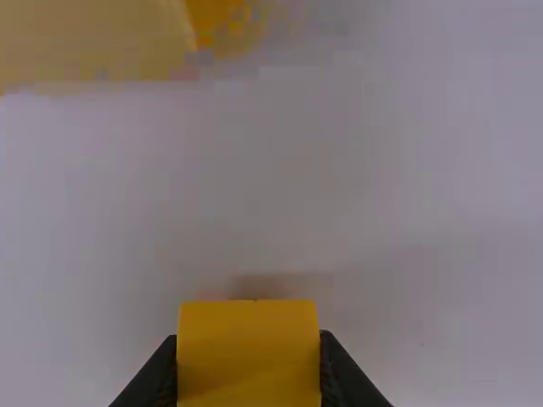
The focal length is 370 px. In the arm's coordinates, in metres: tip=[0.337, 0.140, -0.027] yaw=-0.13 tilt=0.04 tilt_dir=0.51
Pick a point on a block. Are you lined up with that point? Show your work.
Block: pixel (250, 365)
Where the gripper would land: (247, 354)
Gap right in the picture ≈ 0.000 m
Gap up in the picture ≈ 0.009 m, ignoring height (the point only appears below the landing spot because of the viewpoint)
Picture right, in the arm's axes = (cos(yaw), sin(yaw)) = (cos(-0.13), sin(-0.13)) = (0.992, -0.130)
Picture up, in the arm's axes = (-sin(yaw), cos(yaw)) = (0.130, 0.992)
Move = gap right · picture right + gap up · picture up = 0.000 · (0.992, -0.130) + 0.009 · (0.130, 0.992) = (0.001, 0.009) m
New position = tip + move = (0.337, 0.140) + (0.001, 0.009) = (0.338, 0.149) m
Distance to move = √(0.001² + 0.009²) = 0.009 m
Lined up (within 0.02 m)? 0.009 < 0.02, so yes
